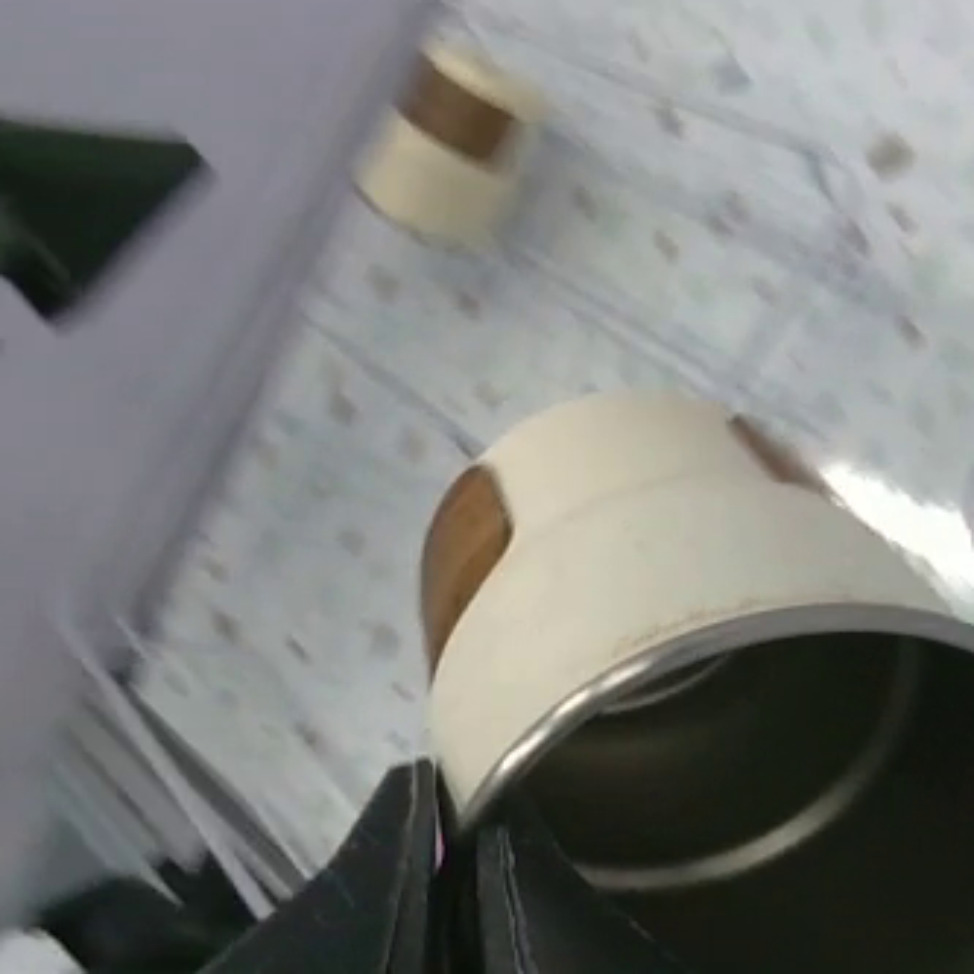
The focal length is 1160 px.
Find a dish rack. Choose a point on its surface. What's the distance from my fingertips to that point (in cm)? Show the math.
Where the fingertips would meet: pixel (456, 791), depth ≈ 14.9 cm
Dish rack: pixel (253, 680), depth ≈ 73.5 cm
Forward = object depth - fingertip depth = 73.5 - 14.9 = 58.6 cm
Right of the fingertips ≈ -13.5 cm
Down from the fingertips ≈ 0.0 cm
Distance = sqrt(forward^2 + right^2 + down^2) = sqrt(58.6^2 + (-13.5)^2 + 0.0^2) = 60.1 cm
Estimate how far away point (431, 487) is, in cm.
66.9
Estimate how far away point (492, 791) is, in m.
0.122
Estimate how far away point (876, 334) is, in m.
0.518
